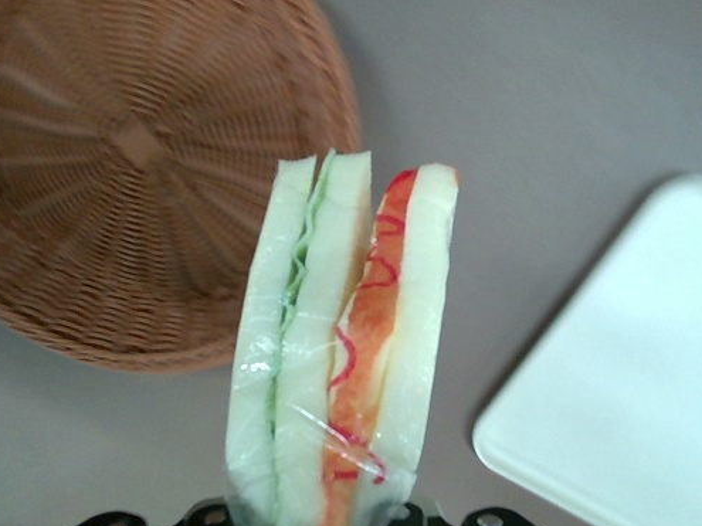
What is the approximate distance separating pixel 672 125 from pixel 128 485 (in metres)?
0.515

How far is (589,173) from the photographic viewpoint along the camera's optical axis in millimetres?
363

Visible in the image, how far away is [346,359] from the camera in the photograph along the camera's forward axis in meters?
0.121

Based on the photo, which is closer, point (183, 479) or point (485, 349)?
point (485, 349)

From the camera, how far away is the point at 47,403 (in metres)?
0.470

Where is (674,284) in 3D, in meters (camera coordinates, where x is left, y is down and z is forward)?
(-0.231, 0.015, 0.374)

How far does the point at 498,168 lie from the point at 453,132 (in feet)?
0.128

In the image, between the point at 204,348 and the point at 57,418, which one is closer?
the point at 204,348

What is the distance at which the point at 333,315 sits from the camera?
12.7 cm

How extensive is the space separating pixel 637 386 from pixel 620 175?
0.163 meters

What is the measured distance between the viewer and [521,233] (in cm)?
38.0

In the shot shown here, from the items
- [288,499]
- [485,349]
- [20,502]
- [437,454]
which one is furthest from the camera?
[20,502]

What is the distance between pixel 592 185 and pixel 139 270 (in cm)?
32.3

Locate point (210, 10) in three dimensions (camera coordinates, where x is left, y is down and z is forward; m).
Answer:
(0.084, -0.152, 0.346)

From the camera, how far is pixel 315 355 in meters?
0.122

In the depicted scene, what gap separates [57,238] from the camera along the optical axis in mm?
406

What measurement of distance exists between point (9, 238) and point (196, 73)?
0.585 ft

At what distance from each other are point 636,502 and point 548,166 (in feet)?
0.957

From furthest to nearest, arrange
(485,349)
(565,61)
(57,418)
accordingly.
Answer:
(57,418), (485,349), (565,61)

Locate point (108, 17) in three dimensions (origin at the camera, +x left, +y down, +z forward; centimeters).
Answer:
(14.7, -15.0, 35.5)

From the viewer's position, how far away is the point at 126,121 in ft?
1.223

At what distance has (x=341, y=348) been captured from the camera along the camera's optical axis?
4.80 inches

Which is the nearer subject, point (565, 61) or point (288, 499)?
point (288, 499)
